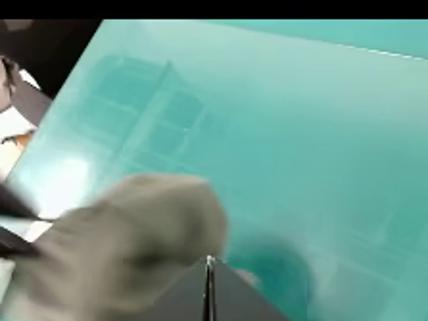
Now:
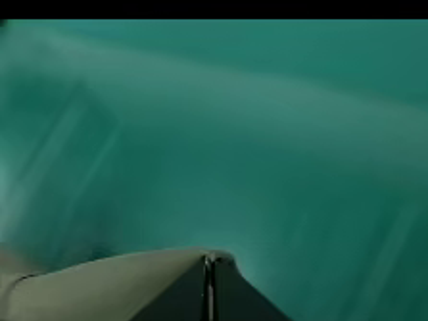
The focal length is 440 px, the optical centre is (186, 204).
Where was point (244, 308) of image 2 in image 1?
on the gripper
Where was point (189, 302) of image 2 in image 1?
on the gripper
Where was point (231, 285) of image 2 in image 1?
on the gripper
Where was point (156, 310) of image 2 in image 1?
on the gripper
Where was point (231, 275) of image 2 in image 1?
on the gripper
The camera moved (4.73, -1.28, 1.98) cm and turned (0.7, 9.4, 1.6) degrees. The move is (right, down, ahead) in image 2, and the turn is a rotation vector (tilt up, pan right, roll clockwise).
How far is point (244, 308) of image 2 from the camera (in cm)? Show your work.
In image 1: it moves with the camera, so can't triangulate
Depth by eye: about 12.0 cm
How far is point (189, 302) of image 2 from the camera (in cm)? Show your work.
In image 1: it moves with the camera, so can't triangulate
Depth by eye: about 12.5 cm
